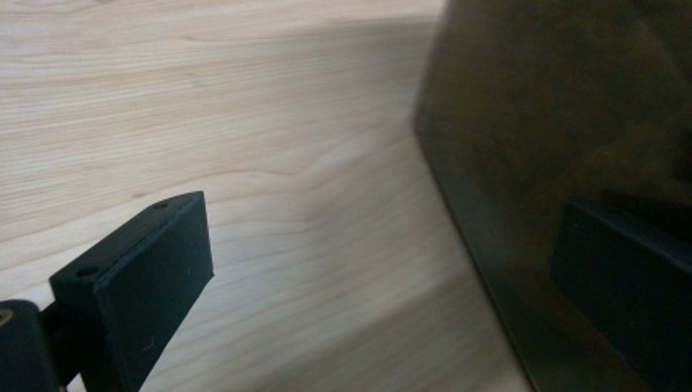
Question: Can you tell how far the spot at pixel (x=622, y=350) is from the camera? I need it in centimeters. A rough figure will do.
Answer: 7 centimeters.

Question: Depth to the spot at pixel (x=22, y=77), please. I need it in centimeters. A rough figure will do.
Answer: 17 centimeters.

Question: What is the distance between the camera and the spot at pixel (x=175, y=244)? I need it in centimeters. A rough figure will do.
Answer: 8 centimeters.

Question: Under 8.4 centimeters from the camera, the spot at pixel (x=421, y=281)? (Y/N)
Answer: N.

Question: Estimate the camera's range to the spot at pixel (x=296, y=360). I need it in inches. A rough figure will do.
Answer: 5 inches.

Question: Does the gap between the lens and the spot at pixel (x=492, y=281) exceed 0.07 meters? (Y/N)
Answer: Y.

